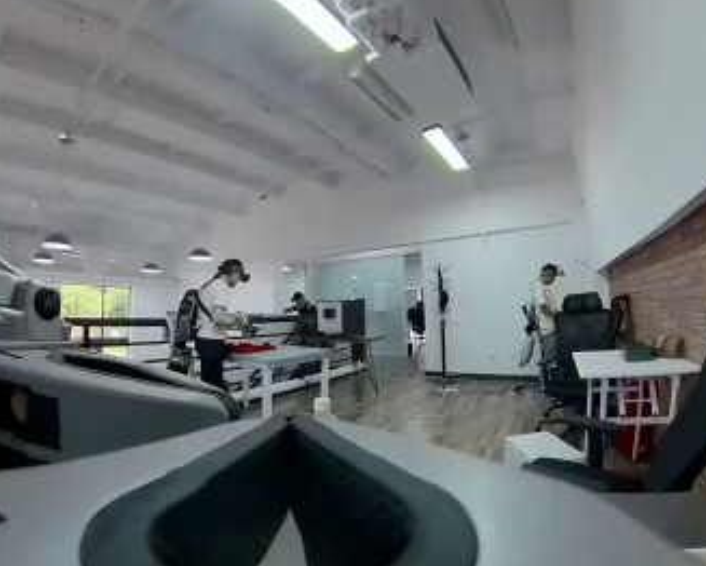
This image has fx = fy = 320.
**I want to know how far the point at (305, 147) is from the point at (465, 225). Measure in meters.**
It comes to 2.736 meters.

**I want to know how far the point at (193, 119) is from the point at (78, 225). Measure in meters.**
It comes to 3.440 meters.

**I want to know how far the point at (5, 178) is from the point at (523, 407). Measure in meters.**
It comes to 8.125 meters.

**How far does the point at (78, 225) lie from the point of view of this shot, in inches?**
Looks like 182.4 inches.

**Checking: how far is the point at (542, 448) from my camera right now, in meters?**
The depth is 1.767 meters.

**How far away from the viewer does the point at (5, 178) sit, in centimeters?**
The camera is 336.0 centimeters from the point at (5, 178).

